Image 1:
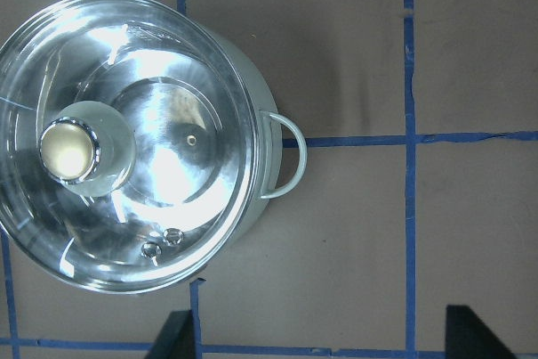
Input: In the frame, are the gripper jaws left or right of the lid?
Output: Right
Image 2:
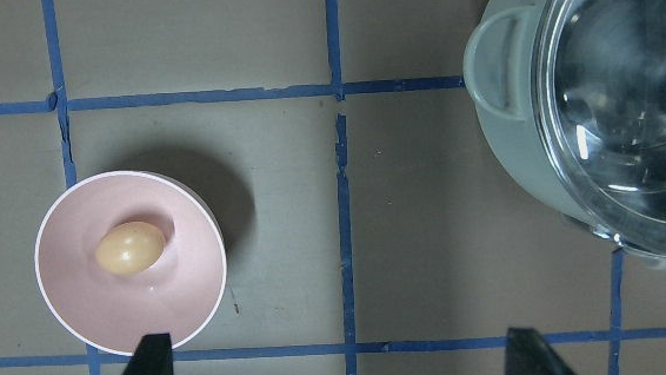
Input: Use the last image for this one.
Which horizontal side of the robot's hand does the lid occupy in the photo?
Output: Right
